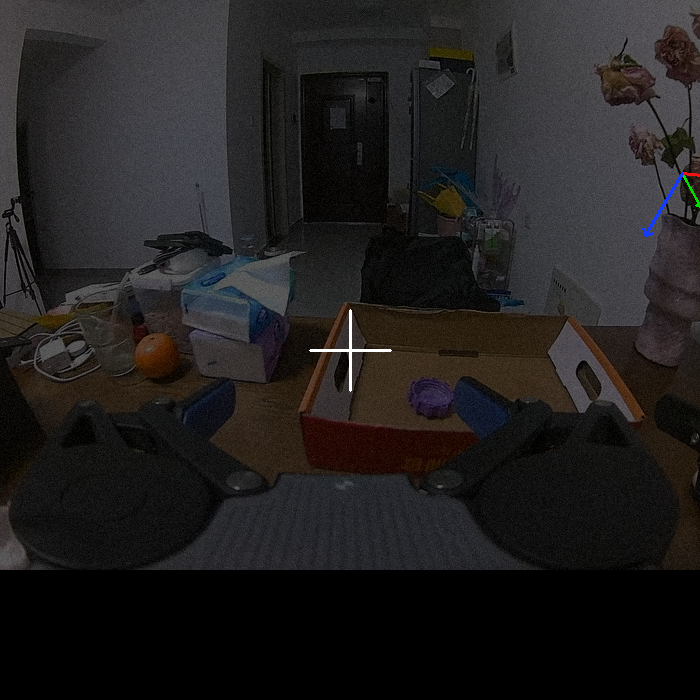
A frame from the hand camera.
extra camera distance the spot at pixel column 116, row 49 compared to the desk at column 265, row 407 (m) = 1.7
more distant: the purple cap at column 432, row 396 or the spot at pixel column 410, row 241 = spot at pixel column 410, row 241
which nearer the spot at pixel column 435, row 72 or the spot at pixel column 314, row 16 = spot at pixel column 435, row 72
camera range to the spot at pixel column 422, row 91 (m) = 2.5
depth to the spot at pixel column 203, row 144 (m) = 2.4
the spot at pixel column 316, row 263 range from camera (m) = 3.2
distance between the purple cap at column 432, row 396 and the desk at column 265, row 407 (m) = 0.2
